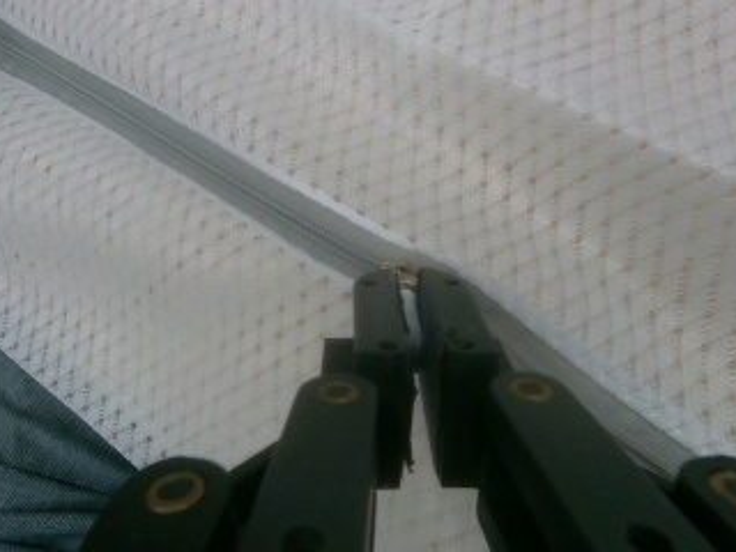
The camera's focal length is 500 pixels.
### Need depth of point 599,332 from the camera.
11.9 centimetres

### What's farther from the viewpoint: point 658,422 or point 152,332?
Point 152,332

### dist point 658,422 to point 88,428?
24.5 centimetres

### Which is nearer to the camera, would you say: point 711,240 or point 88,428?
Point 711,240

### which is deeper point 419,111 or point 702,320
Point 419,111

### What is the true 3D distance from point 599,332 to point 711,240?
3.2 centimetres

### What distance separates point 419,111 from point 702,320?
8.9 centimetres

